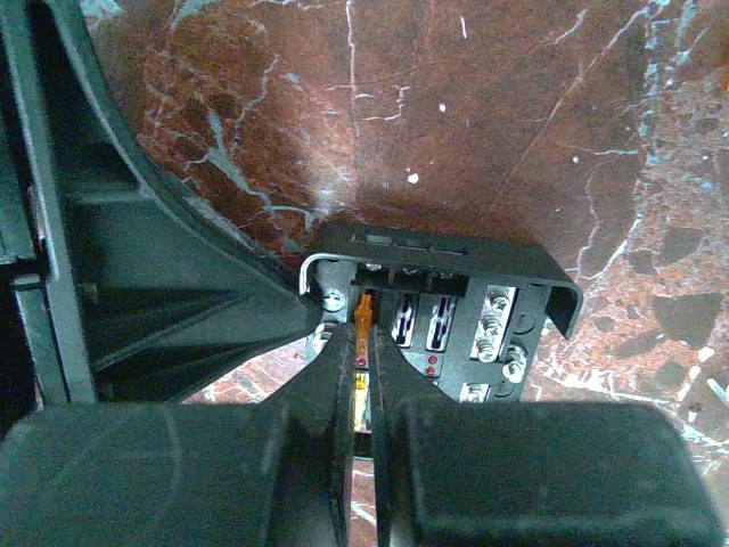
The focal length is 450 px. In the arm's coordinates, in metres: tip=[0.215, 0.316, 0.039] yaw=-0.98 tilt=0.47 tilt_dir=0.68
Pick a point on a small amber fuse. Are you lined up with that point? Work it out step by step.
Small amber fuse: pixel (362, 313)
Going straight down, the gripper lands at: (352, 319)
Error right in the picture ≈ 0.004 m
Error up in the picture ≈ 0.004 m
Picture right, in the arm's axes = (cos(yaw), sin(yaw)) = (cos(-0.98), sin(-0.98)) = (0.557, -0.830)
Picture up, in the arm's axes = (-sin(yaw), cos(yaw)) = (0.830, 0.557)
Move = error right · picture right + error up · picture up = 0.004 · (0.557, -0.830) + 0.004 · (0.830, 0.557) = (0.006, -0.001) m
New position = tip + move = (0.215, 0.316) + (0.006, -0.001) = (0.221, 0.315) m
Distance to move = √(0.006² + (-0.001)²) = 0.006 m
Lined up (within 0.02 m)? 0.006 < 0.02, so yes
